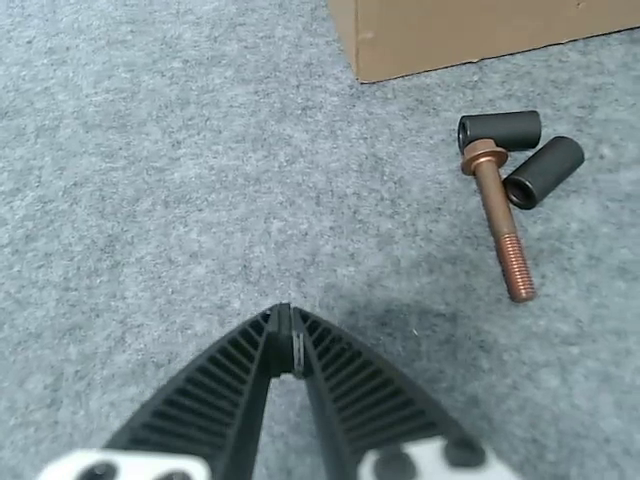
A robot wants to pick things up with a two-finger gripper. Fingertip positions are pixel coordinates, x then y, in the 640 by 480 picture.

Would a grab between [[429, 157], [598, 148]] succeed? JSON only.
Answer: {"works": true}

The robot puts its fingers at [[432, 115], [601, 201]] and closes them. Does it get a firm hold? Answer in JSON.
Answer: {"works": true}

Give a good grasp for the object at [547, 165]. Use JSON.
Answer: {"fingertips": [[453, 192], [586, 156]]}

